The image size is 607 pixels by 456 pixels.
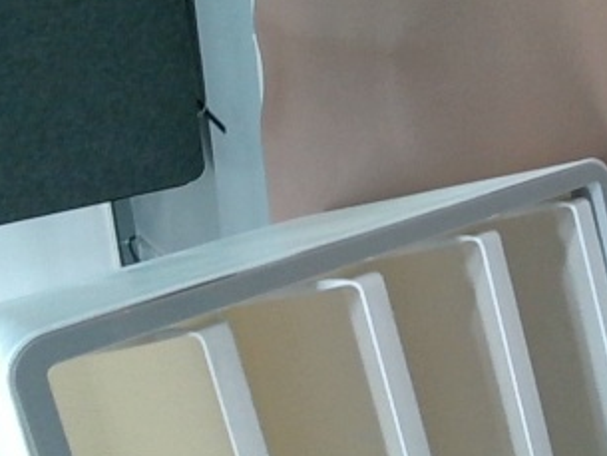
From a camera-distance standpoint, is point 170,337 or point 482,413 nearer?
point 170,337

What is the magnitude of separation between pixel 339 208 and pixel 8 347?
16.55 inches

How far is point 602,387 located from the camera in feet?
1.301

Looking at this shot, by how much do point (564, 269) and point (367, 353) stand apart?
0.423 ft

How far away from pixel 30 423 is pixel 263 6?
0.517m

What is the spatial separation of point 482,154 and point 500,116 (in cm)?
3.2

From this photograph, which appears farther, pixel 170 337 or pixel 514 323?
pixel 514 323

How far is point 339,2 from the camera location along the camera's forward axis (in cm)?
59.4

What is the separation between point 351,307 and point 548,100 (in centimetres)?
18.3

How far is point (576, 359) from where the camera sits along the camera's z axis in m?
0.394

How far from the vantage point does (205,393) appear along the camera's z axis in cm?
29.9

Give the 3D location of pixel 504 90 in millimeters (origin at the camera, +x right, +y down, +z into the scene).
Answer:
(120, -82, 449)

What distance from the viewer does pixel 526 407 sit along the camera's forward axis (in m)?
0.355

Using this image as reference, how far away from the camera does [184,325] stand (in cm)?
29.6

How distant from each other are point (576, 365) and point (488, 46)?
0.638 ft

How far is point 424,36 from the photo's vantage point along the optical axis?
0.507 metres

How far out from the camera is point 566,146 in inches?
16.33

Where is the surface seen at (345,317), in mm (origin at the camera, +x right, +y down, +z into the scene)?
(18, 37, 325)

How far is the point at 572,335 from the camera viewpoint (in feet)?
1.290

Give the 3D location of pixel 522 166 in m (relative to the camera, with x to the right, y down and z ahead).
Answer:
(0.131, -0.037, 0.450)
